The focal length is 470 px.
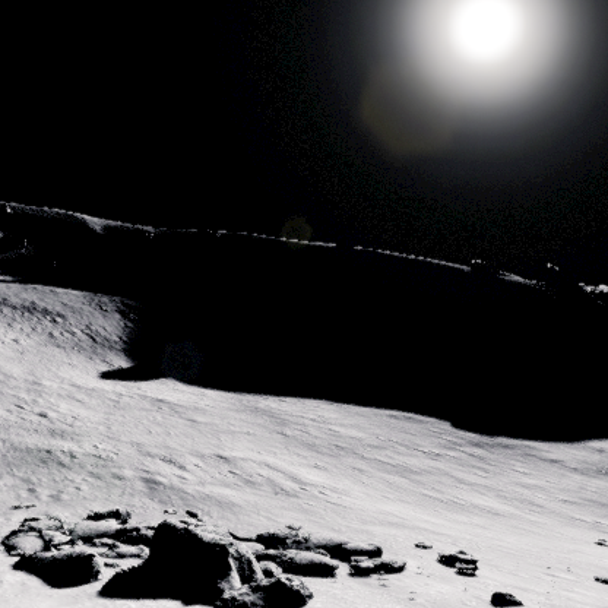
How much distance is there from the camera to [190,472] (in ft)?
73.9

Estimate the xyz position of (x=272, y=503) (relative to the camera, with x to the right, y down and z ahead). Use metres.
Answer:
(-1.48, 8.58, 20.32)

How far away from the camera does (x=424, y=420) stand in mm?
47919

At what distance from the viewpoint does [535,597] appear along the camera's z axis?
1079cm

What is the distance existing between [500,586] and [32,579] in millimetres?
10284

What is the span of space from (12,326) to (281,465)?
42.0m

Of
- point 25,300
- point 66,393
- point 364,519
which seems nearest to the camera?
point 364,519

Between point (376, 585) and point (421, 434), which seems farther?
point (421, 434)

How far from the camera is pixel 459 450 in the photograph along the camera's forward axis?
3927 cm

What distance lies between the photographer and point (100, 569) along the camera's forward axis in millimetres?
9735

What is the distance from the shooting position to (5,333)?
48.6 metres

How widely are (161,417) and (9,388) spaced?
1131cm

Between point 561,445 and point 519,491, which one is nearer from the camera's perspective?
point 519,491

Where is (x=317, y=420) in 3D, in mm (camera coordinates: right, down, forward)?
(922, 10100, 41273)

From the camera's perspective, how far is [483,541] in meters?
19.4

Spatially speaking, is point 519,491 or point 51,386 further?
point 51,386

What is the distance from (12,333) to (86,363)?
9.60 m

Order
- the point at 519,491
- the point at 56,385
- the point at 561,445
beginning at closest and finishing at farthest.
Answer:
the point at 519,491
the point at 56,385
the point at 561,445

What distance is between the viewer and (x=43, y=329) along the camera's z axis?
54517 millimetres

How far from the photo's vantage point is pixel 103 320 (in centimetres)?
6521

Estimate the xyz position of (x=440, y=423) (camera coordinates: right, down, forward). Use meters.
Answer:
(12.86, 11.59, 47.83)

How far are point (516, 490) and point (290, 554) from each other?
24520 mm

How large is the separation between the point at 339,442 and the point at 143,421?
14.1 metres
